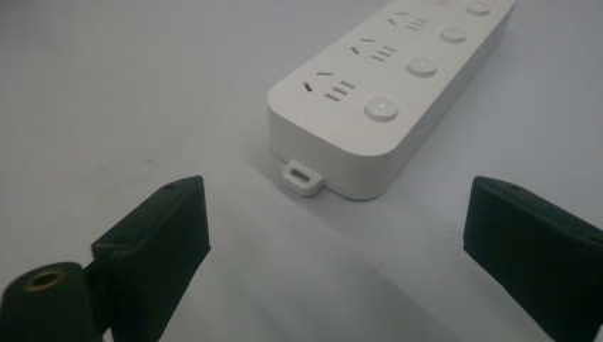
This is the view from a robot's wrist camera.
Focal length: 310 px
Between the point at (418, 221) and the point at (512, 204), the one that comes first in depth is the point at (512, 204).
The 3D distance between the point at (593, 197) and the point at (440, 59) comes to 9.9cm.
As the crow flies, the point at (418, 221) to the point at (315, 23) is 18.8cm.
Comparing the point at (440, 59) and the point at (315, 23), the smaller distance from the camera belongs to the point at (440, 59).
Relative to the camera, the point at (238, 262) sits at a depth of 12.7cm.
The camera's distance to the point at (68, 64) is greater than its distance to the point at (593, 197) by 7.1cm.
distance from the point at (512, 204) to the point at (238, 262) is roughly 9.8cm
